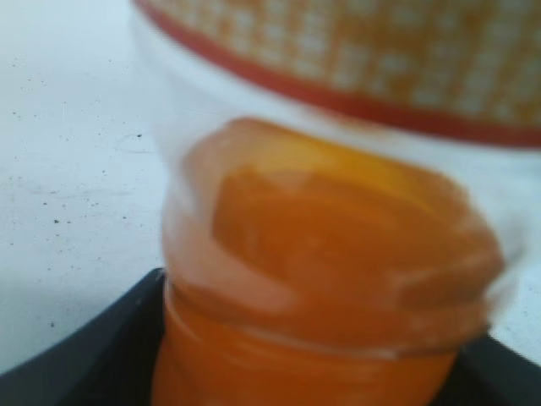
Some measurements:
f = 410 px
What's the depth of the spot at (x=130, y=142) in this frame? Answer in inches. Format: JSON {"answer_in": 10.1}
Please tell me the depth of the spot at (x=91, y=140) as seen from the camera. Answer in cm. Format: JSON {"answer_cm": 25.0}
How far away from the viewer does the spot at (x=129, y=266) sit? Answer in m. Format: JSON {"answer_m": 0.190}
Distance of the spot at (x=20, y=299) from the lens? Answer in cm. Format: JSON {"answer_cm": 16.9}
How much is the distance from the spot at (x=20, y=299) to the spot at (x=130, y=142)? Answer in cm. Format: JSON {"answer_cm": 11.5}
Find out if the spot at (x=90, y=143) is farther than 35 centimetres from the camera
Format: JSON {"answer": false}
